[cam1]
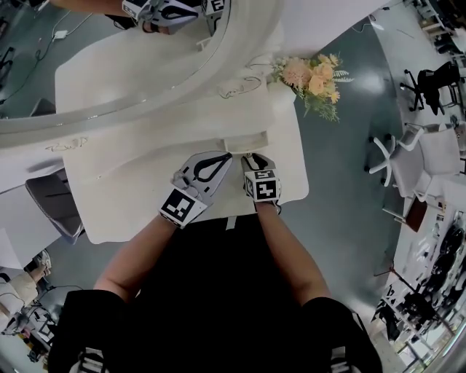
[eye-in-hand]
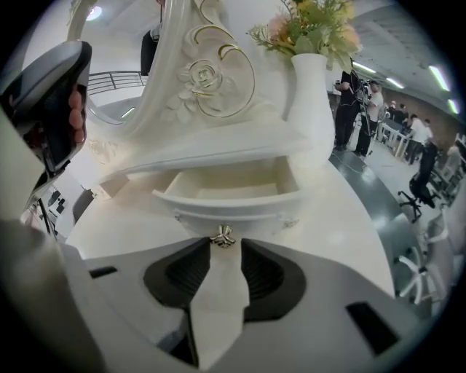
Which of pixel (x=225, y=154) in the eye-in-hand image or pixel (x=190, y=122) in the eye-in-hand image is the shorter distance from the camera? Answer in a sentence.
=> That would be pixel (x=225, y=154) in the eye-in-hand image.
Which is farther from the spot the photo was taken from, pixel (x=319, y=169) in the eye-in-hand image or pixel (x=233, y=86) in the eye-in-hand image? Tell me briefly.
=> Pixel (x=319, y=169) in the eye-in-hand image, I'd say.
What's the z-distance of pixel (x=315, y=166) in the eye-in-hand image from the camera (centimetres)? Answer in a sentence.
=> It's roughly 18.0 centimetres from the lens.
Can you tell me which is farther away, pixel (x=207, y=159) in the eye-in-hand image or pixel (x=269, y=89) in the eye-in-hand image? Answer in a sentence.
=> Pixel (x=269, y=89) in the eye-in-hand image is deeper.
